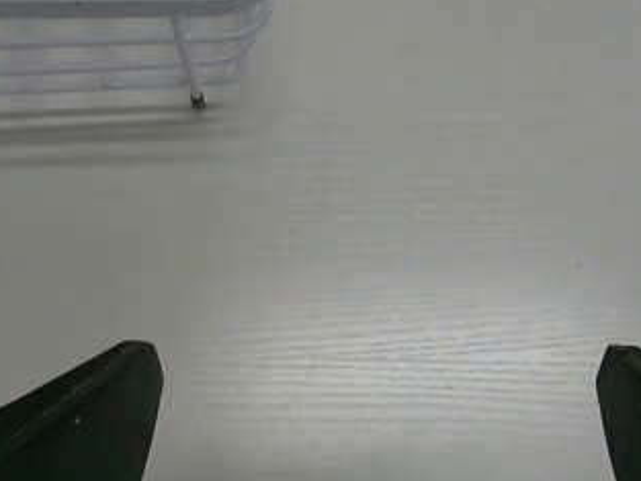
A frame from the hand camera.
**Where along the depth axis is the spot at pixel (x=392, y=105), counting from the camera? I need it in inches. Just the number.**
13.4

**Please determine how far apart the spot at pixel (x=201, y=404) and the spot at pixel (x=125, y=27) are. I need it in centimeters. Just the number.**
15.9

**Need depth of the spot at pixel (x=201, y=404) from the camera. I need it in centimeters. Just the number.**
30.8

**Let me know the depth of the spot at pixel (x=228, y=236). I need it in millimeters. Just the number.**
325

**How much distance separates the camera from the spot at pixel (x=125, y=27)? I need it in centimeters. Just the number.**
34.5

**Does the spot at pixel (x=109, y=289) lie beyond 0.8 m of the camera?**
No

